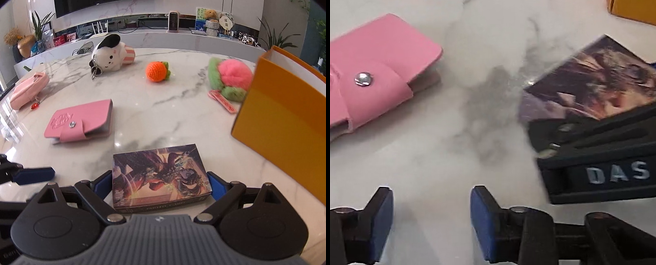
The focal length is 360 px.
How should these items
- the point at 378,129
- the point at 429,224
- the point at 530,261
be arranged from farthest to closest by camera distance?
the point at 378,129, the point at 429,224, the point at 530,261

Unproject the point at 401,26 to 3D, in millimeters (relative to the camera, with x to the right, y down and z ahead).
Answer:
(-58, -68, 217)

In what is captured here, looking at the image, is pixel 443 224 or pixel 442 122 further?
pixel 442 122

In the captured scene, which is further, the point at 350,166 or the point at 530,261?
the point at 350,166

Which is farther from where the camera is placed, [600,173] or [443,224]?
[443,224]

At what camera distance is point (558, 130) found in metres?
0.149

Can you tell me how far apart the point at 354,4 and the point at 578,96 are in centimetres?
20.2

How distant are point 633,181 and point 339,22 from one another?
24.2cm

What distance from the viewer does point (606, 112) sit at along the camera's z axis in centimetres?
18.2

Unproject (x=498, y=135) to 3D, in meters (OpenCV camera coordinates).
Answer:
(0.003, 0.002, 0.200)

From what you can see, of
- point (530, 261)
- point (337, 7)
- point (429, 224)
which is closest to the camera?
point (530, 261)

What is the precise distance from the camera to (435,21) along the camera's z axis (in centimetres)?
26.0

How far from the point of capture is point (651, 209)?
179 millimetres

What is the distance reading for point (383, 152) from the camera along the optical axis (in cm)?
18.5

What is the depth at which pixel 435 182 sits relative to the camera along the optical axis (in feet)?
0.583

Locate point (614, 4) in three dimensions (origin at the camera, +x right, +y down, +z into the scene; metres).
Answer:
(0.106, -0.105, 0.278)

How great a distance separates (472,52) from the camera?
0.240m

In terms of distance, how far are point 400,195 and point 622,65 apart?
5.82 inches

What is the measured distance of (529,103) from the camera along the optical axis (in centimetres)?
19.0

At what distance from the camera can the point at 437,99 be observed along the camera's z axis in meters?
0.212

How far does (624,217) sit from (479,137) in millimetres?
90

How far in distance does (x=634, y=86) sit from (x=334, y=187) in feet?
0.573

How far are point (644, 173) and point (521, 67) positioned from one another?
0.142 m
